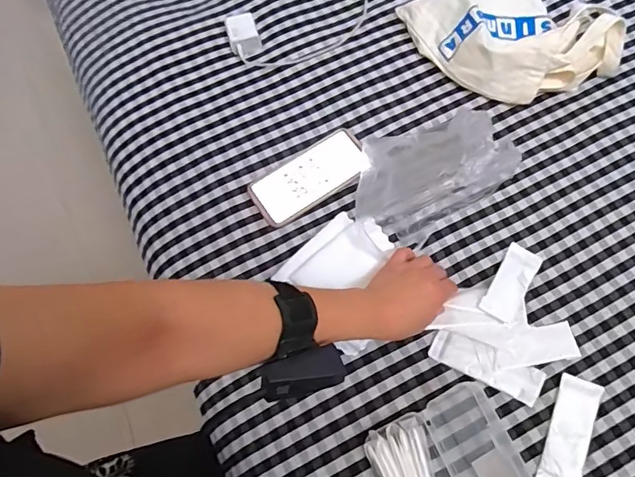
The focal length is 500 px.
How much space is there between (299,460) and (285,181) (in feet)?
1.159

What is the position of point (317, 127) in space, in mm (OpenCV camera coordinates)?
(2, -164, 734)

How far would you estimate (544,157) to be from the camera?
0.669 meters

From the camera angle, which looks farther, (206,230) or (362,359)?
(206,230)

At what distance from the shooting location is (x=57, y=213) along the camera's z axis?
6.498 feet

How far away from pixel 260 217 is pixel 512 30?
1.544ft

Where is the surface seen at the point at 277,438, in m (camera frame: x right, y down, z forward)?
(-0.044, 0.226, 0.574)

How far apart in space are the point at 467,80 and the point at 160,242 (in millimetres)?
494

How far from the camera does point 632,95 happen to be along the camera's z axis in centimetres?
69.1

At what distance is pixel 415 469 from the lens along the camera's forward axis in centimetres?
49.6

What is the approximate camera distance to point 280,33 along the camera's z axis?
0.824 m

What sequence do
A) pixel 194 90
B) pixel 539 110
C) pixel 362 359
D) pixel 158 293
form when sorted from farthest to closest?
pixel 194 90 > pixel 539 110 > pixel 362 359 > pixel 158 293

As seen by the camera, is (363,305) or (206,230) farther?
(206,230)

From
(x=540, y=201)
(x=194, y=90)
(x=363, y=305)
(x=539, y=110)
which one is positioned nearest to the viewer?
(x=363, y=305)

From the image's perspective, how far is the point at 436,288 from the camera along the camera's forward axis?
53.4 centimetres

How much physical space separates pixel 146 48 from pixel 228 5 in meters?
0.162

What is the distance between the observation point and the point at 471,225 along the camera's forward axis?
0.634m

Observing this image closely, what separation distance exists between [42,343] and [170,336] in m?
0.083

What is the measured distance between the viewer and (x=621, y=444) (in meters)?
0.500

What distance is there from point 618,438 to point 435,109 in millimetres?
484

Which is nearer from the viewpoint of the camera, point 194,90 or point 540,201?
point 540,201

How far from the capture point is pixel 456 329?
580mm

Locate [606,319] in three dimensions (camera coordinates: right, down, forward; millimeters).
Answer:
(345, 97, 560)
